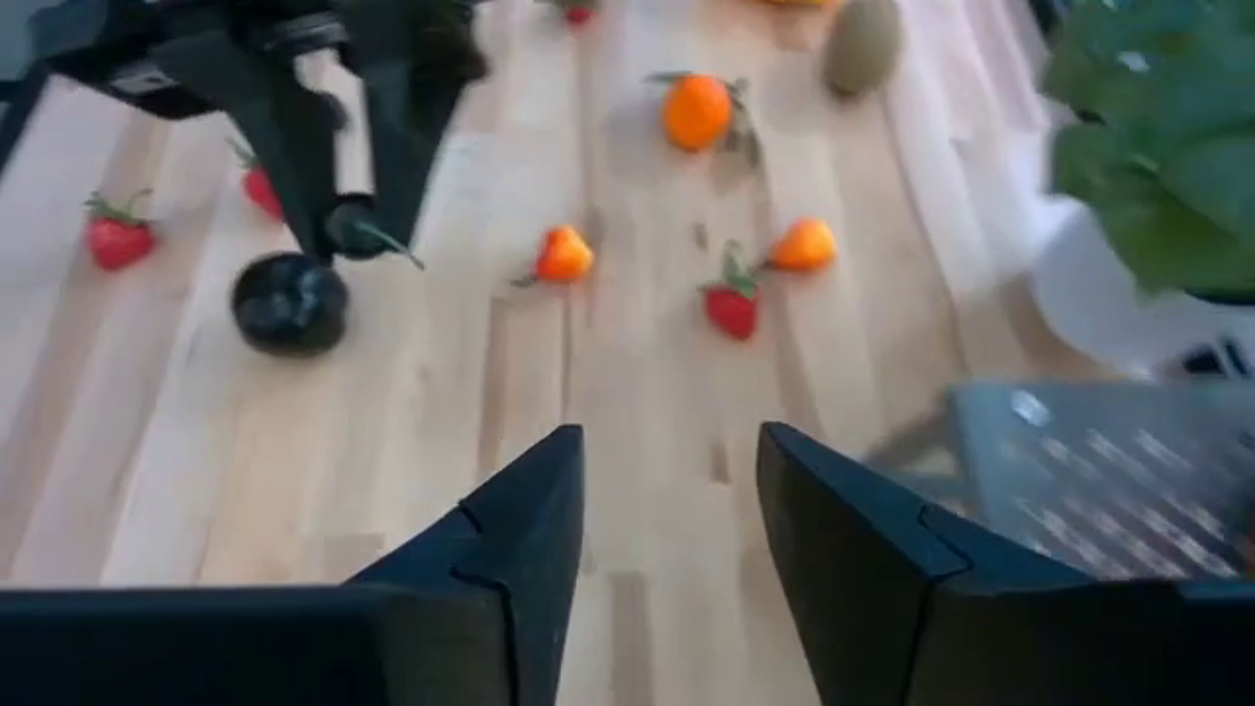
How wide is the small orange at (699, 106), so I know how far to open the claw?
approx. 4.4 cm
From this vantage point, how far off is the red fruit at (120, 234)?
approx. 36.8 cm
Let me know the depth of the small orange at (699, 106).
approx. 40.2 cm
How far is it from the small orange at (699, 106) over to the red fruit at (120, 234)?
approx. 35.2 cm
